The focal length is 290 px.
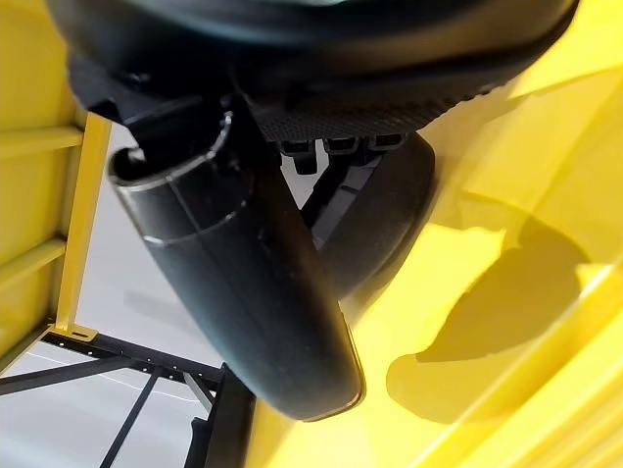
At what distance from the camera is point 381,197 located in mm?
157

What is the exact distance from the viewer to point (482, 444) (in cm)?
9.3

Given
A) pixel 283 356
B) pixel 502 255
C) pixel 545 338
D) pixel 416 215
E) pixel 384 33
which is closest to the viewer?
pixel 384 33

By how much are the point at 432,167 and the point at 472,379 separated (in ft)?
0.383

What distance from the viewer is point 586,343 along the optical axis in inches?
3.19

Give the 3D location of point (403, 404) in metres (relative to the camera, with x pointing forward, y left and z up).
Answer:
(0.134, -0.043, -0.079)

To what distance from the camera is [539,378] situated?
0.288 ft

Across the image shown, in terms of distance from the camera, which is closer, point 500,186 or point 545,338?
point 545,338

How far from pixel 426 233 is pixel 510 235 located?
52 mm

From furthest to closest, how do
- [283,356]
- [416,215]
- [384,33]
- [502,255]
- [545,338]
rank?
[416,215] > [502,255] > [545,338] > [283,356] > [384,33]

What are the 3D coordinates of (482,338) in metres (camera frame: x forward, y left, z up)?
(0.111, -0.065, -0.039)

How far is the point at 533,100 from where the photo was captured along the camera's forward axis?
0.441 feet

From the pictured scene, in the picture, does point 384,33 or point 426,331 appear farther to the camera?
point 426,331

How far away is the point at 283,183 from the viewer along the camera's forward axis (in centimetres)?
6.1

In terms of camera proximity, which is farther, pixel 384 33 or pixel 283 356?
pixel 283 356

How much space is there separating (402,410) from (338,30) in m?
0.147

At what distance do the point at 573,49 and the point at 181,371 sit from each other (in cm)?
79.7

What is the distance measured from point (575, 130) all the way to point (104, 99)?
0.146 m

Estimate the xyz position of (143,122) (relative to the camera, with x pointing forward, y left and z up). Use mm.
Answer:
(53, 30, 20)

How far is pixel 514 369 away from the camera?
0.095 meters

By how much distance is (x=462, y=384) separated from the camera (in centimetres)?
11.0

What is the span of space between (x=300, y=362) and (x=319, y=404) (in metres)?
0.015

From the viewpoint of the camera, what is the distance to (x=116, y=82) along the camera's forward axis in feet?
0.166
